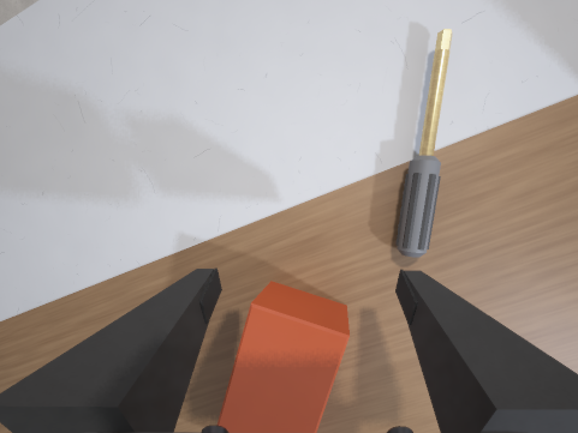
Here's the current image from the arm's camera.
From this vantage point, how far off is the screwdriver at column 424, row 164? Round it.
0.14m
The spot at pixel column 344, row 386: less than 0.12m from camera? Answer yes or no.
no
